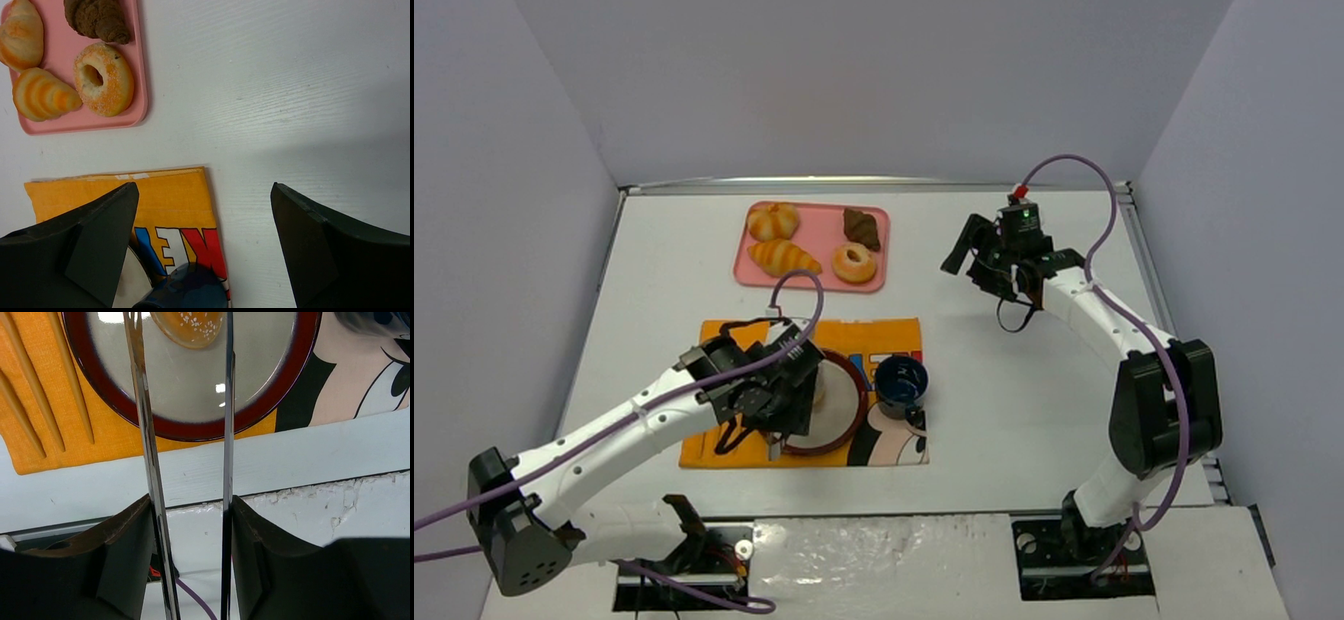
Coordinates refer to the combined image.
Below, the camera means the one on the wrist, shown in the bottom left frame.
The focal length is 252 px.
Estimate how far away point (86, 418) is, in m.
0.248
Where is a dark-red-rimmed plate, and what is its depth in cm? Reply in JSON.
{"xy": [185, 389], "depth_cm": 23.2}
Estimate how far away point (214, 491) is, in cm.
30.3
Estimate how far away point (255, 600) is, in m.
0.078
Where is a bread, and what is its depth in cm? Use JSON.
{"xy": [189, 327], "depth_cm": 20.6}
